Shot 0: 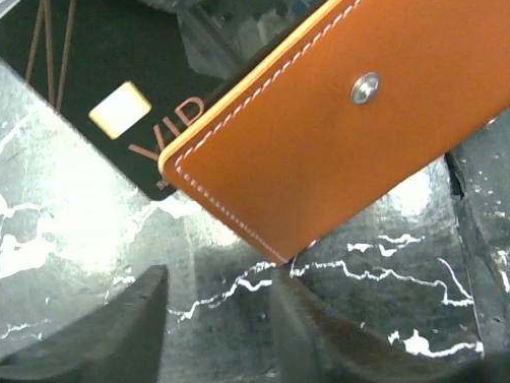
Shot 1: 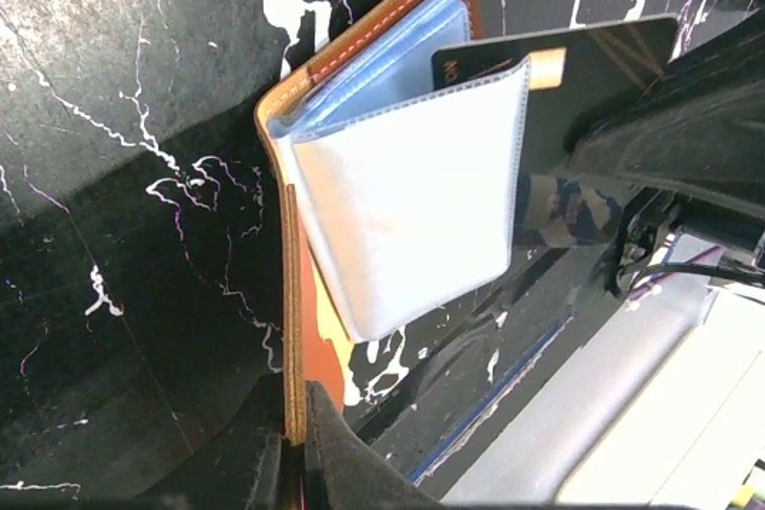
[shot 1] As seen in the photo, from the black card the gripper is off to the left.
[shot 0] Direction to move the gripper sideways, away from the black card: right.
